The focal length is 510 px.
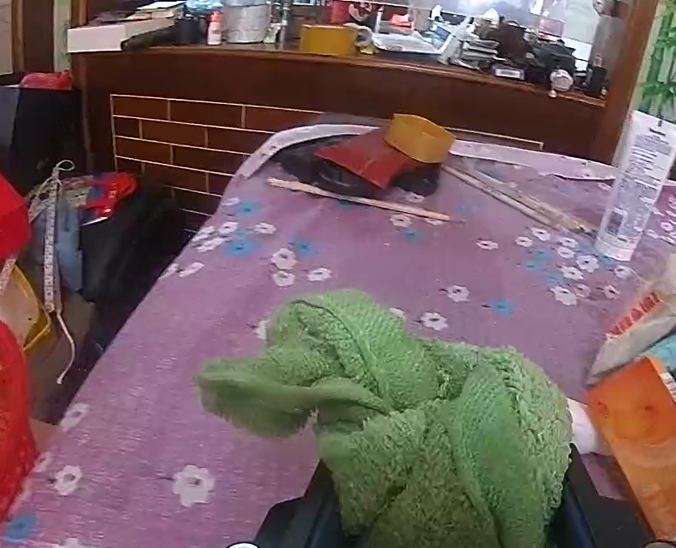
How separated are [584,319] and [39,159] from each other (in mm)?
1182

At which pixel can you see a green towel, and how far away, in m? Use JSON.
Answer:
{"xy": [432, 437], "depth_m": 0.096}

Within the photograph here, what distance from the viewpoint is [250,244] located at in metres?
0.44

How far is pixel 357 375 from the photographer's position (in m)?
0.11

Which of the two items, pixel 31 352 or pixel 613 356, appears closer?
pixel 613 356

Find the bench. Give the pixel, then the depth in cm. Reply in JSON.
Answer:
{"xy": [374, 271], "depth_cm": 43.2}

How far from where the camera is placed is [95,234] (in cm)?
93.2

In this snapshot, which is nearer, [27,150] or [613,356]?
[613,356]

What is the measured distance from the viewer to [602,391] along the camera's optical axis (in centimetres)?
25.1

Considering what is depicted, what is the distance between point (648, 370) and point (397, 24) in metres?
0.96

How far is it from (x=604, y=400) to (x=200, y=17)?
106.9 centimetres

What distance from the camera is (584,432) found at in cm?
25.5

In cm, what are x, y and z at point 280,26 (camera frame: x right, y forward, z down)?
(-14.7, 101.1, -53.0)

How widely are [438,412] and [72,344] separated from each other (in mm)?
798

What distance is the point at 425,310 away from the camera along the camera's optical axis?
0.39 metres

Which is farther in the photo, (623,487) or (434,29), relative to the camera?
(434,29)

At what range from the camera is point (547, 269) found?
1.494 ft

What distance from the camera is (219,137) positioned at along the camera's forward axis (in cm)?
104.8

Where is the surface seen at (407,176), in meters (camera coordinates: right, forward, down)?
(0.076, 0.568, -0.110)
